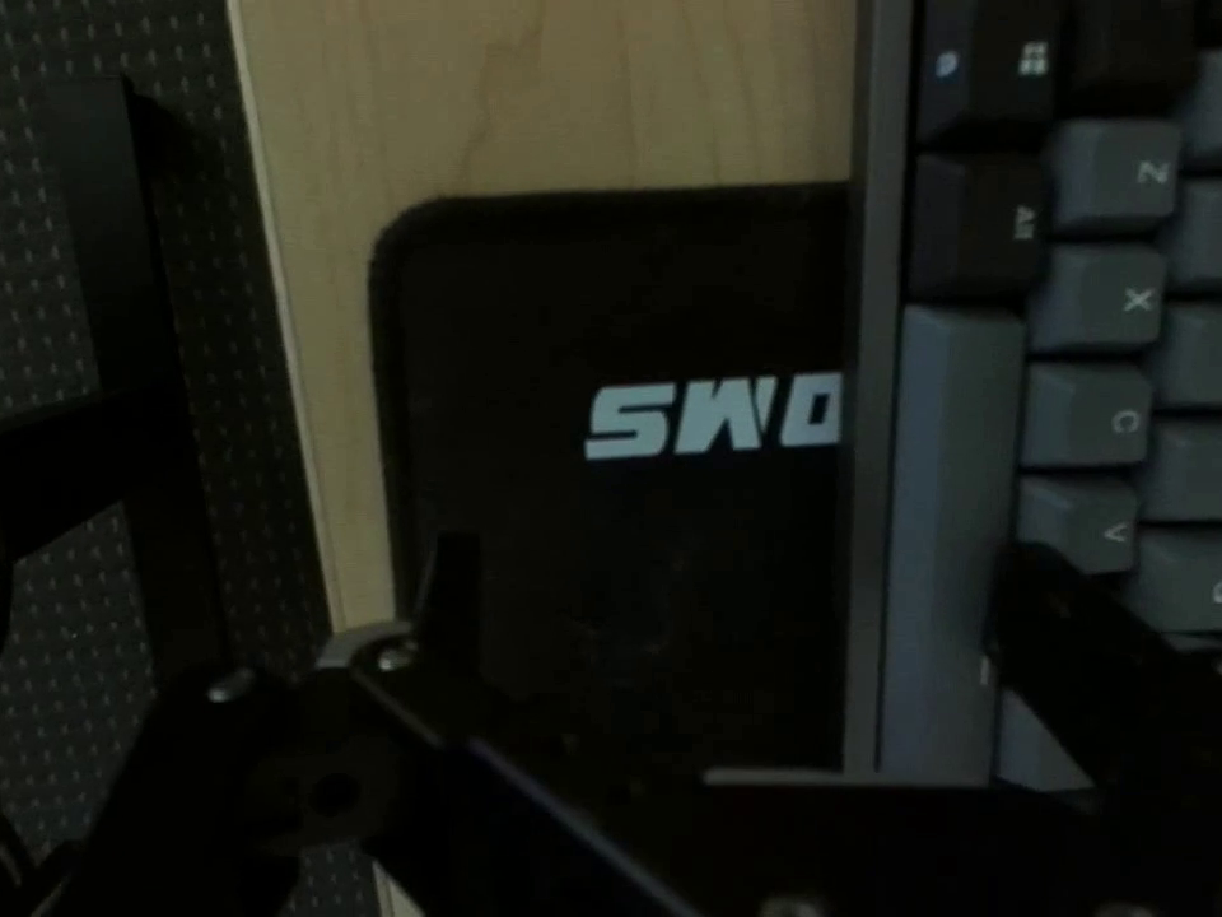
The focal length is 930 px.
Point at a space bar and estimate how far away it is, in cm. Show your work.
Pixel: (945, 508)
Endpoints: (890, 541), (995, 547)
Size in pixels = sqrt((995 - 890)^2 + (547 - 541)^2) = 105 px
Actual size ≈ 1.7 cm
Distance = focal length * actual size / size in pixels = 930 * 1.7 / 105 = 15.1 cm
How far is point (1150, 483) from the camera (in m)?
0.153
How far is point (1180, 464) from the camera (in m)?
0.151
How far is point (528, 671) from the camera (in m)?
0.184
